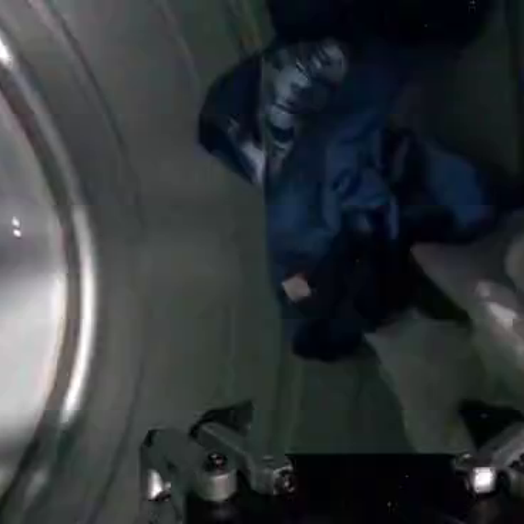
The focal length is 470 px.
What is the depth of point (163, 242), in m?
0.350
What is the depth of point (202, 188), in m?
0.336
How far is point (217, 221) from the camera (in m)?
0.338
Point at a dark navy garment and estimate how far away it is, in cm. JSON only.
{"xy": [366, 191], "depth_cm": 22.3}
